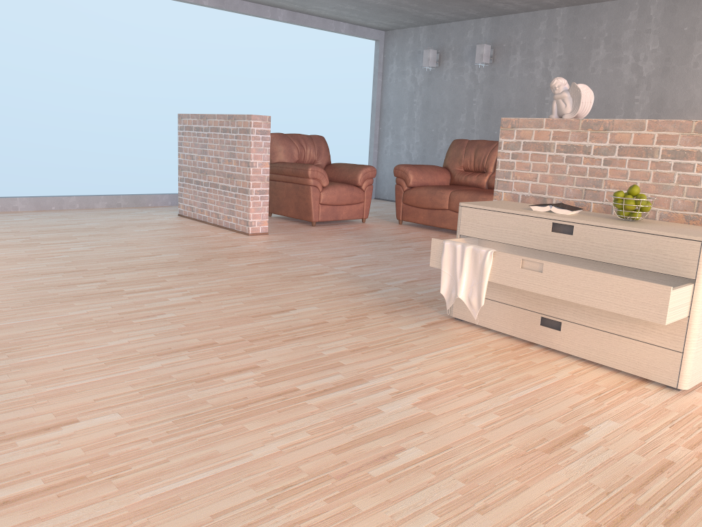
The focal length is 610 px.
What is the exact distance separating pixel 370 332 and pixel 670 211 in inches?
58.0

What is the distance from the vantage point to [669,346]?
7.76 ft

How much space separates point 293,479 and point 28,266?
2975mm

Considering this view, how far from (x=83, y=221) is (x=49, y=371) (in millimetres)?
3835

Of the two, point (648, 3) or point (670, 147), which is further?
point (648, 3)

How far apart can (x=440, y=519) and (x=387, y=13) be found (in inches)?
286

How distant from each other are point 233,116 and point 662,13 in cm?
438

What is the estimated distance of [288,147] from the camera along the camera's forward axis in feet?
21.6

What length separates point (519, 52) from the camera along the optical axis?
7327 mm

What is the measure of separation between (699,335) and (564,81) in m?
1.51

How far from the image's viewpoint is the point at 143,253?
4.44 metres

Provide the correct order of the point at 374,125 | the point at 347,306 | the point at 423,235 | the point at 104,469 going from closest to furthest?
the point at 104,469 → the point at 347,306 → the point at 423,235 → the point at 374,125

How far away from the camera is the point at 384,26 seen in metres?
8.58

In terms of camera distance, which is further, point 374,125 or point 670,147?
point 374,125

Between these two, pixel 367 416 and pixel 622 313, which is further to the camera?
pixel 622 313

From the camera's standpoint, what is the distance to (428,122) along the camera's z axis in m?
8.50

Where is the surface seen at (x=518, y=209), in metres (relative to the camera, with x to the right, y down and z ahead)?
(0.80, -0.26, 2.88)

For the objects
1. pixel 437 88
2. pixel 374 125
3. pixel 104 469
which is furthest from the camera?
pixel 374 125

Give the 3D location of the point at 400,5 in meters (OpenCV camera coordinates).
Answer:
(0.59, -3.06, 7.22)

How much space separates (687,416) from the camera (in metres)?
2.16

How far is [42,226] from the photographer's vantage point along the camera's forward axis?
5.35 m

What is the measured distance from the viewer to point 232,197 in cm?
560

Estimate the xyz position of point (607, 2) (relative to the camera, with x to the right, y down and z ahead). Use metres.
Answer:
(2.74, -2.78, 6.48)
